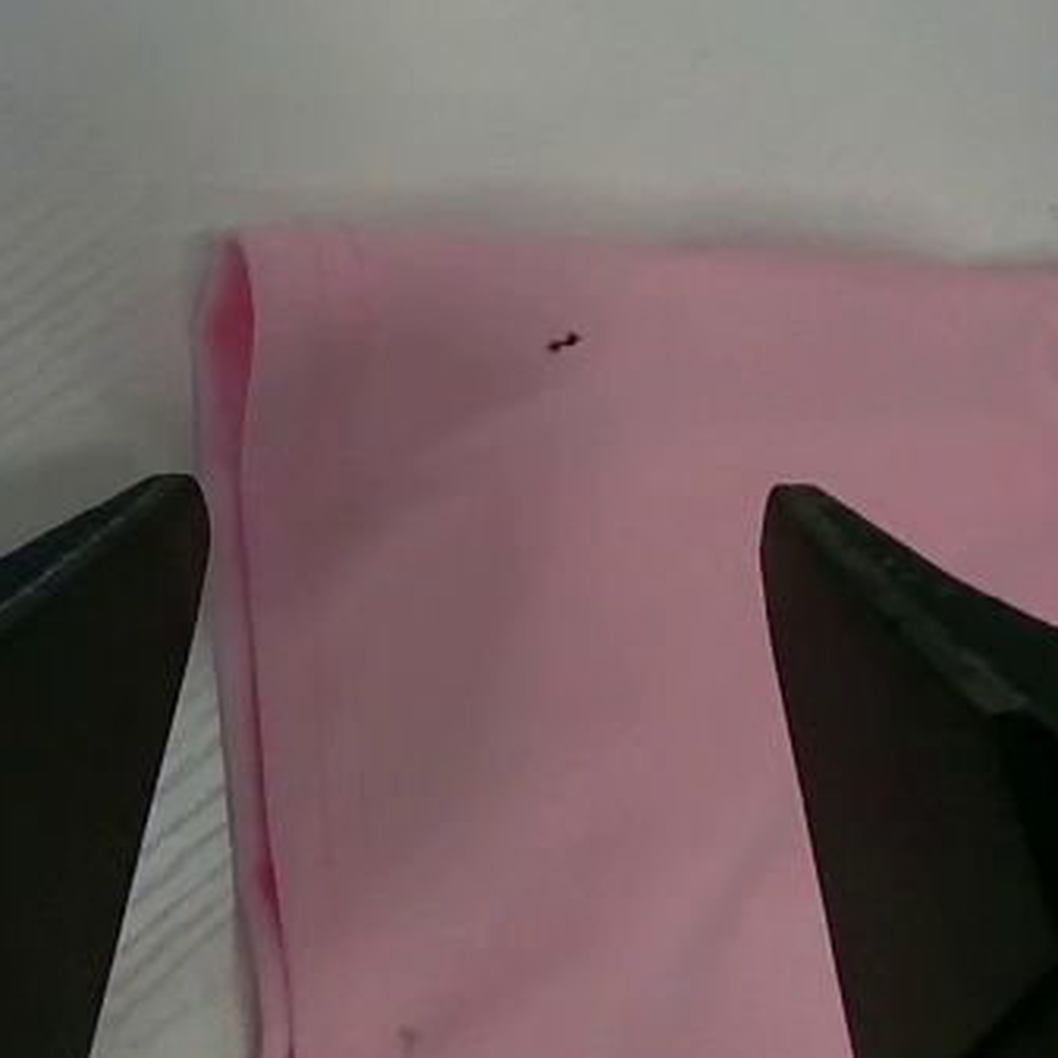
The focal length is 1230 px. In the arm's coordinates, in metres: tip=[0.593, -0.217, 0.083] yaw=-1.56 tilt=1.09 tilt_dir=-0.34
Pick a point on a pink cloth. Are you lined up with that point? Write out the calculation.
Pink cloth: pixel (494, 456)
Going straight down, the gripper lands at: (346, 500)
Offset right in the image: about 0.025 m
Offset up in the image: about 0.007 m
Image right, in the arm's axes = (cos(yaw), sin(yaw)) = (cos(-1.56), sin(-1.56)) = (0.011, -1.000)
Image up, in the arm's axes = (-sin(yaw), cos(yaw)) = (1.000, 0.011)
Move = offset right * image right + offset up * image up = 0.025 * (0.011, -1.000) + 0.007 * (1.000, 0.011) = (0.007, -0.025) m
Goal = tip + move = (0.593, -0.217) + (0.007, -0.025) = (0.600, -0.242) m
Distance to move = sqrt(0.007^2 + (-0.025)^2) = 0.026 m
Lined up (within 0.02 m)? 0.026 >= 0.02, so no
